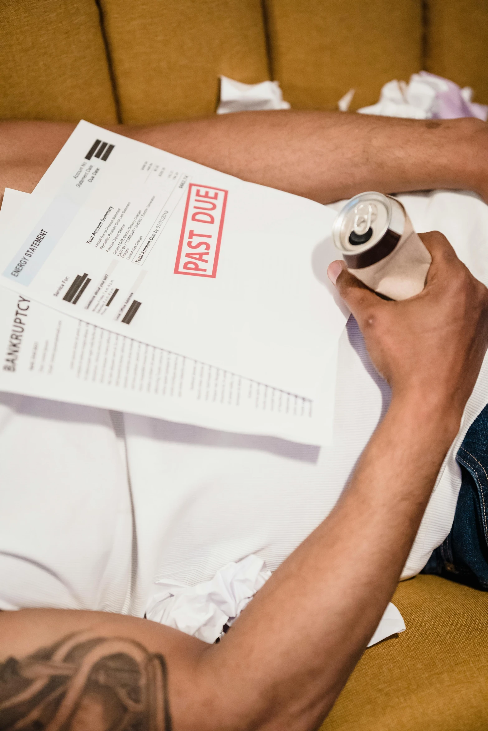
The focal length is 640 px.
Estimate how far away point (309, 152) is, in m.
0.734
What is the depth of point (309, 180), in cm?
73.4
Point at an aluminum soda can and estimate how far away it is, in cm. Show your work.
Pixel: (381, 245)
Endpoints: (350, 199), (415, 294)
Apparent size = sqrt((415 - 350)^2 + (294 - 199)^2) = 115 px
Actual size: about 10.0 cm
Distance from the camera = focal length * actual size / apparent size = 640 * 10.0 / 115 = 55.7 cm
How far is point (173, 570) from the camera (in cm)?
64.6
